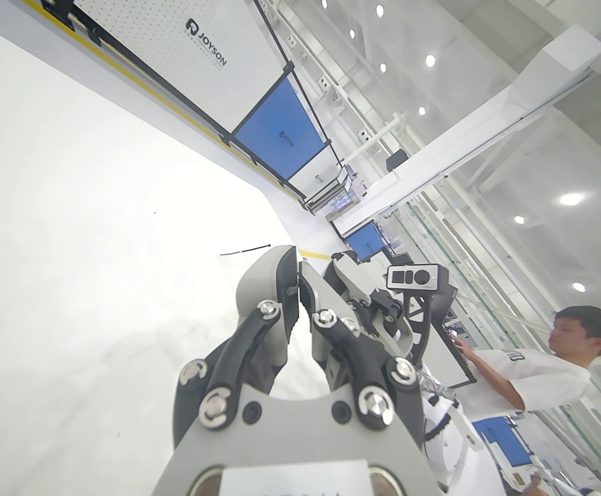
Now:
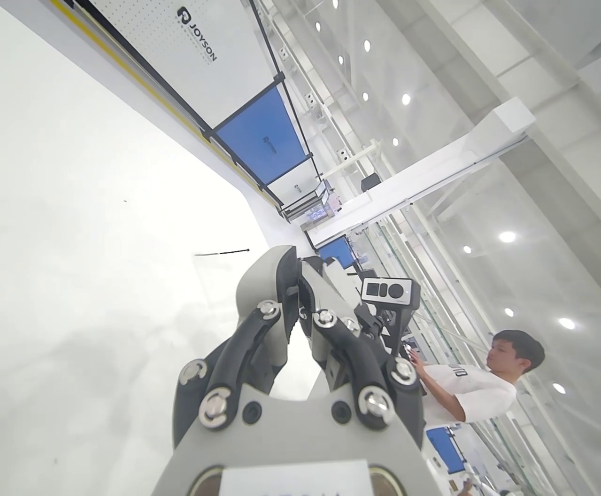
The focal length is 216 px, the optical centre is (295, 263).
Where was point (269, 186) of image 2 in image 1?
[290, 180]
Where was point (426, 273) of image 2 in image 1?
[470, 251]
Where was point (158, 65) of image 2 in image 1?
[173, 80]
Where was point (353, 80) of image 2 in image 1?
[367, 52]
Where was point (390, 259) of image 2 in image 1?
[427, 240]
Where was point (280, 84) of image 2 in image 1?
[290, 74]
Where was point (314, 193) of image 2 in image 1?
[336, 181]
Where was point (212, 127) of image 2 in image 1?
[230, 131]
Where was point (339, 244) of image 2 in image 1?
[368, 231]
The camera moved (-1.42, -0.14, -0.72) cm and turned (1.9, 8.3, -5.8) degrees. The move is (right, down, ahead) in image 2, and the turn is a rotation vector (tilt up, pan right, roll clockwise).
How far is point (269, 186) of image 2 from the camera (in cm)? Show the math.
In image 1: (290, 180)
Lens distortion: small
Corrected for the turn = (290, 180) rotated by (-1.9, -8.3, 5.8) degrees = (267, 186)
Shift in x = 267 − 269 = -2 px, too small to triangulate
Estimated depth ≈ 346.9 cm
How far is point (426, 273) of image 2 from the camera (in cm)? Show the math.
In image 1: (470, 251)
Lens distortion: small
Corrected for the turn = (470, 251) rotated by (-1.9, -8.3, 5.8) degrees = (423, 274)
Shift in x = 423 − 426 = -3 px, too small to triangulate
Estimated depth ≈ 472.1 cm
